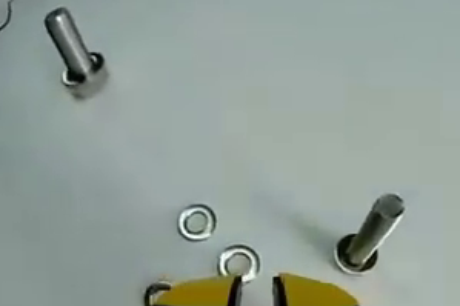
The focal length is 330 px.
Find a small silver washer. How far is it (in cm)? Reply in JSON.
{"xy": [199, 211], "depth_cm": 15.7}
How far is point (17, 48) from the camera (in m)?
0.288
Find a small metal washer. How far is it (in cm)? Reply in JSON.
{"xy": [233, 251], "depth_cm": 14.3}
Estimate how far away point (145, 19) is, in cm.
27.5
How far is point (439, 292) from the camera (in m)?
0.117
